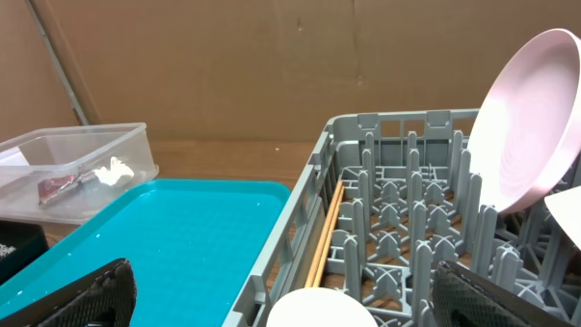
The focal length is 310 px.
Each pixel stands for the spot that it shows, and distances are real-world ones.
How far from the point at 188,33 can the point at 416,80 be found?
1.517 ft

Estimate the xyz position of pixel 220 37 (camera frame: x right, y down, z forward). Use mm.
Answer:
(-142, -255, 627)

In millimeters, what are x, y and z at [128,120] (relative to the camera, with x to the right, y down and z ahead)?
(-432, -115, 818)

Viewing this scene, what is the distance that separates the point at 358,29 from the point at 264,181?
308 millimetres

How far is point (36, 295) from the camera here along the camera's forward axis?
1.177 ft

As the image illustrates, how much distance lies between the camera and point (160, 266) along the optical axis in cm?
37.7

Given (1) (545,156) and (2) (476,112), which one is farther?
(2) (476,112)

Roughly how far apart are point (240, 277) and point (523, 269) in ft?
0.893

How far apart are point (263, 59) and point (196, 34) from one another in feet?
0.514

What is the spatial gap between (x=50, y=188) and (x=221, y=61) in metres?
0.385

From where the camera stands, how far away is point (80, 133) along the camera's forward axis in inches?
23.99

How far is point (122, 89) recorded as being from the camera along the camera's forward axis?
30.54 inches

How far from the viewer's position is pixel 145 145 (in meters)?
0.575

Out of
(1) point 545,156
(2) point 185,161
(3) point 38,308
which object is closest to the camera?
(3) point 38,308

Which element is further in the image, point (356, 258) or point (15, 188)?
point (15, 188)

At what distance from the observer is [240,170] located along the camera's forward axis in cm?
59.0

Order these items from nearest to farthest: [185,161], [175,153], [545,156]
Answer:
1. [545,156]
2. [185,161]
3. [175,153]

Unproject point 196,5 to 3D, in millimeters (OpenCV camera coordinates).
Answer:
(-188, -314, 612)

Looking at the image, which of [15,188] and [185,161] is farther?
[185,161]

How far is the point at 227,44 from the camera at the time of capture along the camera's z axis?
0.629 m

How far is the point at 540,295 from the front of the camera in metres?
0.260

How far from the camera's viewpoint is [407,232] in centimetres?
35.5

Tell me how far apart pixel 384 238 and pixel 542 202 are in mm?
141
